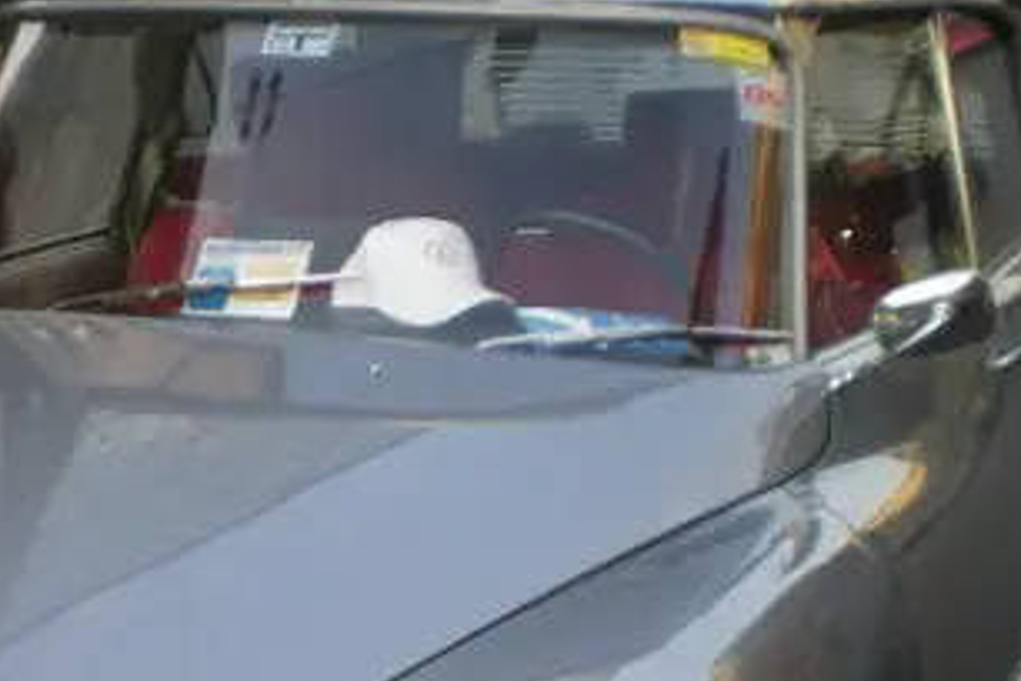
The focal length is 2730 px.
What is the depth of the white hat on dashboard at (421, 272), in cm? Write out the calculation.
Opposite edges: (331, 305), (512, 306)
Actual size ~ 25.2 cm
Apparent size = sqrt((512 - 331)**2 + (306 - 305)**2) = 181 px
Depth = focal length * actual size / apparent size = 2730 * 25.2 / 181 = 380.1 cm
